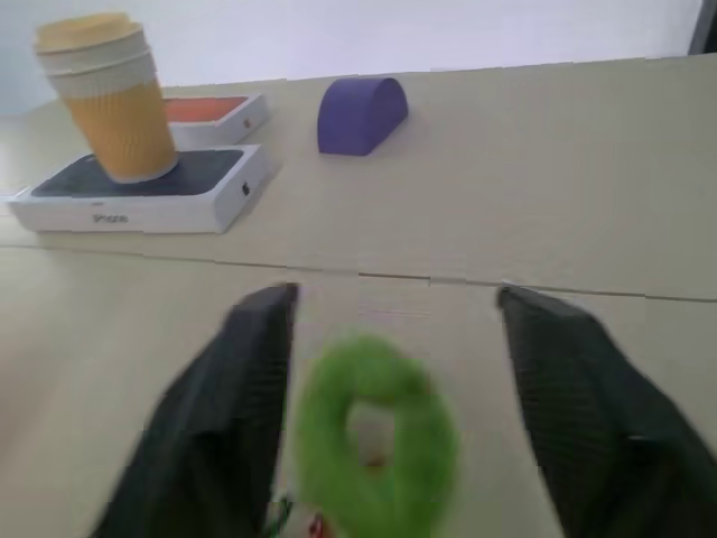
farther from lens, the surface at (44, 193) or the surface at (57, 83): surface at (44, 193)
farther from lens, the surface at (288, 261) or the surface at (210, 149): surface at (210, 149)
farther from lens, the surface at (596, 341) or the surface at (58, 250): surface at (58, 250)
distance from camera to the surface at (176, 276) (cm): 28.2
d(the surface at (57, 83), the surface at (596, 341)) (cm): 35.7
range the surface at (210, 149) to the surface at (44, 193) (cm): 13.3
